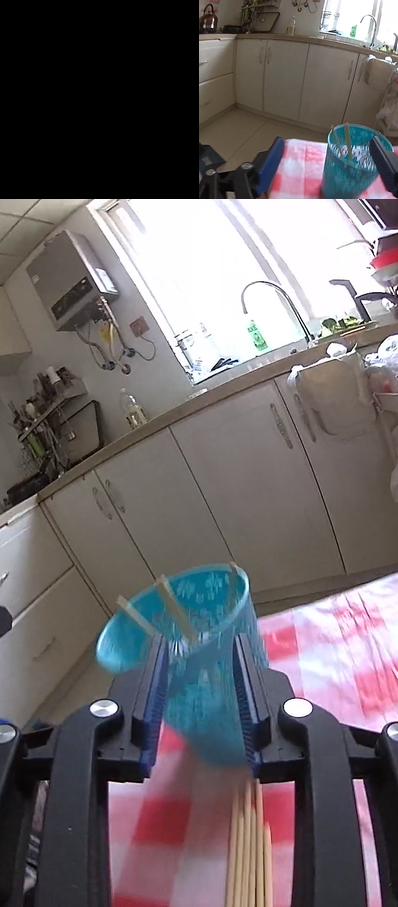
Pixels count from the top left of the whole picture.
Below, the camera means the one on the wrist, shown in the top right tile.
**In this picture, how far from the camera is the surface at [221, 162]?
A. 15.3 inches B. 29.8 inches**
B

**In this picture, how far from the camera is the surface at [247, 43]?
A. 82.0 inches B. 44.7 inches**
B

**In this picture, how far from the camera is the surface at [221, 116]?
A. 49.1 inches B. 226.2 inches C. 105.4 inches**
A

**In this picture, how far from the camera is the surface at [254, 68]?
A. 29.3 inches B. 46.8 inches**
B

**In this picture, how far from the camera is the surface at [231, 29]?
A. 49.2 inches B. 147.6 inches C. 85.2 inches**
A

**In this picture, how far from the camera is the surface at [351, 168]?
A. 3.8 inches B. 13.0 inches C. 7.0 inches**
C

